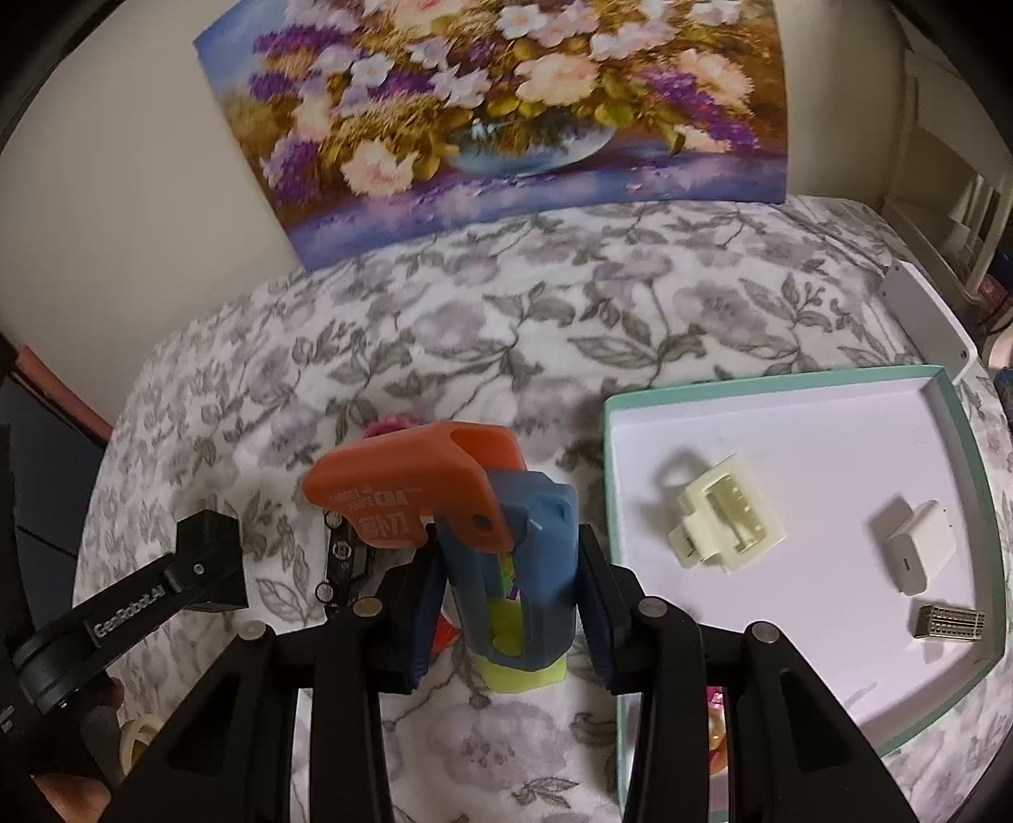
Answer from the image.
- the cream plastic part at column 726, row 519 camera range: 163 millimeters.
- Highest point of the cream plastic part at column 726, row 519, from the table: 32 millimeters.
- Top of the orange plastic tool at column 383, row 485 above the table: 130 millimeters.
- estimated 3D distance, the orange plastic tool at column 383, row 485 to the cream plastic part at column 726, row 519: 155 millimeters.
